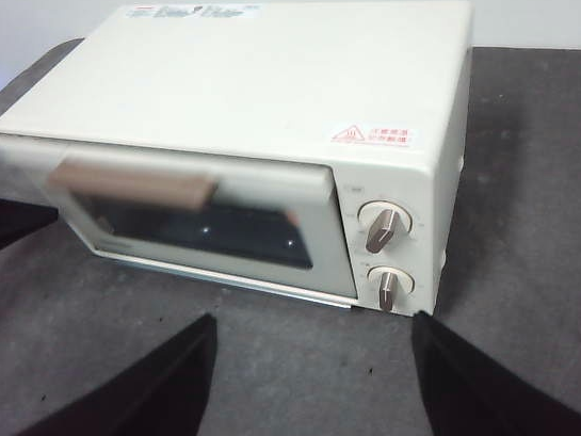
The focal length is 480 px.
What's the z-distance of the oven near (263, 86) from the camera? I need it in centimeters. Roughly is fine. Estimated at 36cm.
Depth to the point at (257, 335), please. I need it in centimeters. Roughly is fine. Its depth is about 46cm.
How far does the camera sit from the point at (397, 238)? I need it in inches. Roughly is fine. Around 13in.
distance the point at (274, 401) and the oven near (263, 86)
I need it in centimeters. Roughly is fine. Approximately 26cm.
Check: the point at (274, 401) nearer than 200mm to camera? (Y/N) N
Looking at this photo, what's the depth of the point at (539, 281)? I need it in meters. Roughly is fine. Depth: 0.44m.
